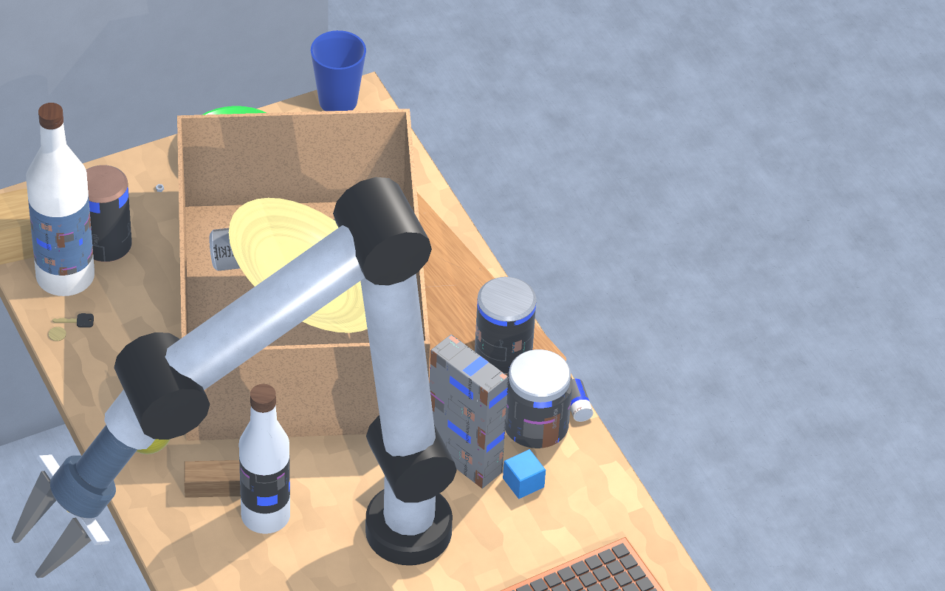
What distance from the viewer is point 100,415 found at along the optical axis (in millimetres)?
4030

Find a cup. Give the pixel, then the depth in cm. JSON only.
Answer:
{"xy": [338, 69], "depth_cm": 431.1}

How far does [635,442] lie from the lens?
5.002 metres

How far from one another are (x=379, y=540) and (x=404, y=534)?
1.19 inches

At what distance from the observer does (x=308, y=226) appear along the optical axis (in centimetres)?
408.2

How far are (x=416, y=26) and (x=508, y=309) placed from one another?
1655 mm

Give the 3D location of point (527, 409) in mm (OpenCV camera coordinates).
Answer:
(68, 140, 3959)

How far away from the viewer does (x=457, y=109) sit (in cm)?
546.8

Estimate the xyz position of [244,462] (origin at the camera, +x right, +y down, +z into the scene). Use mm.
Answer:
(-272, 198, 3830)

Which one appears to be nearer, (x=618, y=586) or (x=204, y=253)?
(x=618, y=586)

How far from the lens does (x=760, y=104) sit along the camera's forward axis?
5.501 m

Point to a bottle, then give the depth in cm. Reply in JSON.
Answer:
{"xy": [59, 210], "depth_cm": 403.8}

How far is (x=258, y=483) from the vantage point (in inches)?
151.32

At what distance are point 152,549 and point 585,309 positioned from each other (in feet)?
4.706

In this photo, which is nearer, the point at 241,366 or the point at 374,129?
the point at 241,366

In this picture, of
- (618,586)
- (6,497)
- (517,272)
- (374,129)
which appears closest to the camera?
(618,586)

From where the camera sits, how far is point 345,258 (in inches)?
136.51

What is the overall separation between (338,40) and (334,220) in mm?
366

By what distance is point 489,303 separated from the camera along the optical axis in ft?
13.217
